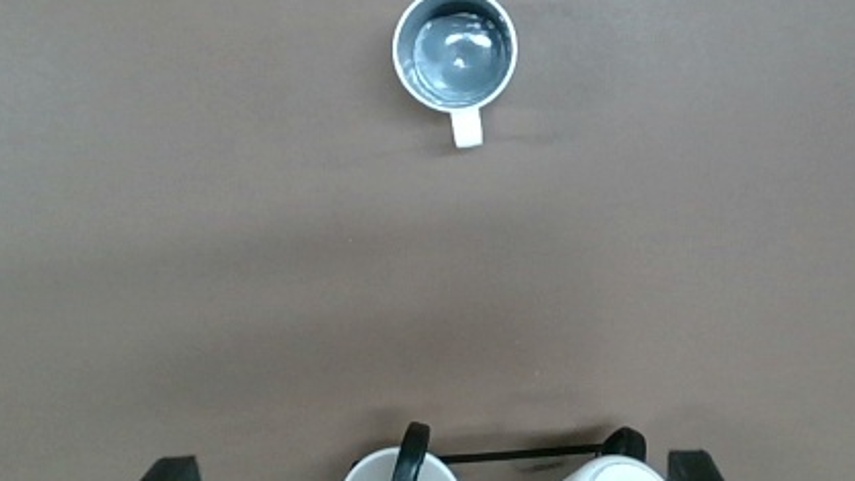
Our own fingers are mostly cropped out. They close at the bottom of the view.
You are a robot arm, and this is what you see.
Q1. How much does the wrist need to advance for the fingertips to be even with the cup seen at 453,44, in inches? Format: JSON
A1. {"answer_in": 17.1}

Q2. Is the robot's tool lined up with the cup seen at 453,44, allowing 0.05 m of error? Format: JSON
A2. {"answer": false}

